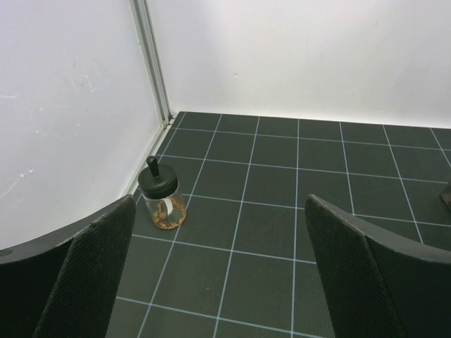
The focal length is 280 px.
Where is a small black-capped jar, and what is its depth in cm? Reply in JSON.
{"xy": [161, 201], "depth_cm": 45.1}
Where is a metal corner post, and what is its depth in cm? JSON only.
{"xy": [152, 63], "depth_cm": 68.7}
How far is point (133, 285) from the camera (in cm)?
43.3
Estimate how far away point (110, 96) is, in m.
0.55
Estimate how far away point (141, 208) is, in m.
0.54
